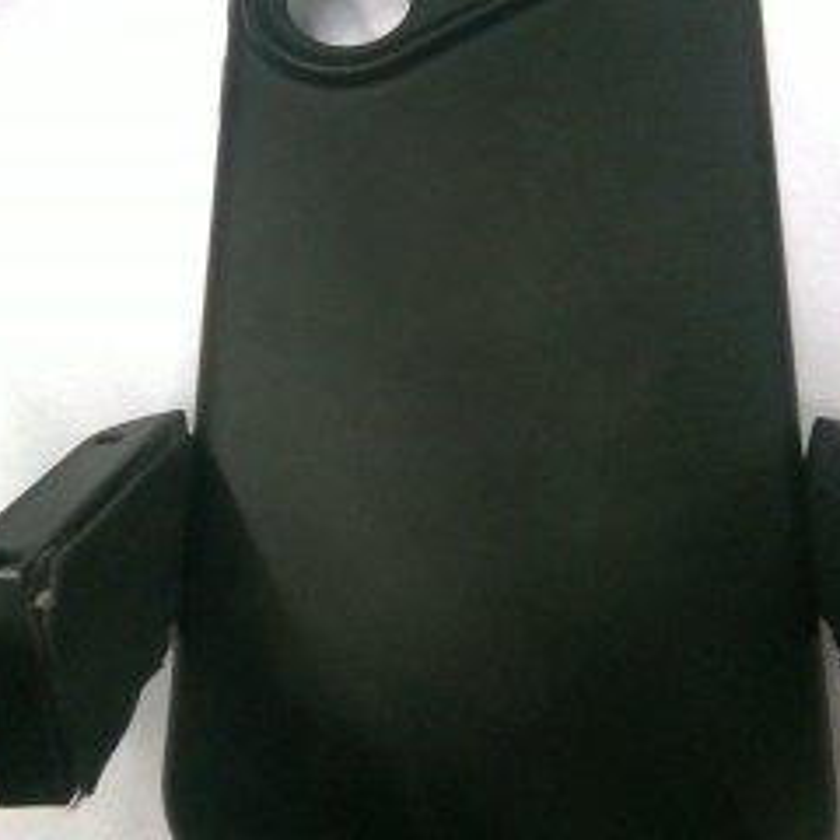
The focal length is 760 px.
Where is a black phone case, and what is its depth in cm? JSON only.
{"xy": [495, 656], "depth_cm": 8.2}
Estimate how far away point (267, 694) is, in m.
0.083
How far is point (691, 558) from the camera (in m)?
0.082
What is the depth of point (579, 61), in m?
0.092
